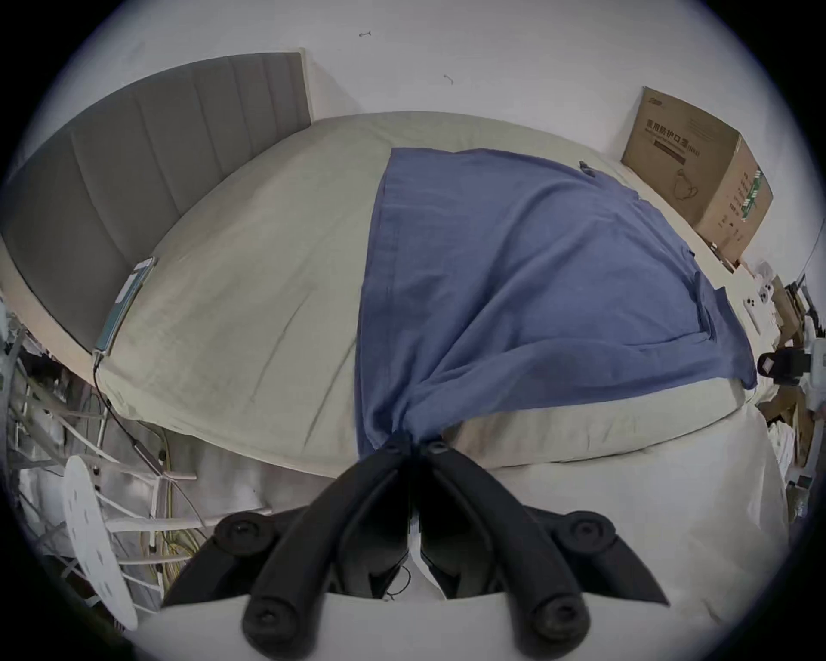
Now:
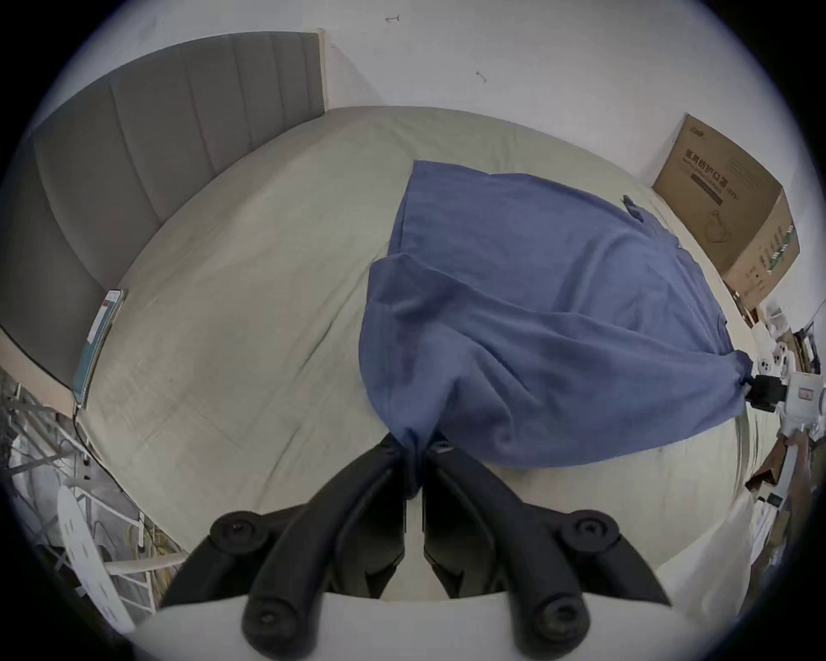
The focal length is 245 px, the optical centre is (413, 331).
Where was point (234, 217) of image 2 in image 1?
[252, 198]
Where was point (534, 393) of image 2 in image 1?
[488, 262]
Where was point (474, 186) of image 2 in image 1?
[440, 160]
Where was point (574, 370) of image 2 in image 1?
[520, 248]
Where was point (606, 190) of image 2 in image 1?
[562, 157]
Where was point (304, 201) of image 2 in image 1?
[309, 181]
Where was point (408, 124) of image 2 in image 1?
[385, 125]
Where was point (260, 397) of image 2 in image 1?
[287, 283]
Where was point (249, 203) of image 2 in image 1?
[262, 188]
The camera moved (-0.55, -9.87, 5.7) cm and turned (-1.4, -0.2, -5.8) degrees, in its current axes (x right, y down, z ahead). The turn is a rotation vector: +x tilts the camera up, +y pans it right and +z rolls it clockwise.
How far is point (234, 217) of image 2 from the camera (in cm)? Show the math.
Same point in image 1: (252, 198)
Lens distortion: too large to triangulate
Depth: about 23.5 cm
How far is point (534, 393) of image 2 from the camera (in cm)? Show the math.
Same point in image 1: (488, 262)
Lens distortion: too large to triangulate
Depth: about 14.2 cm
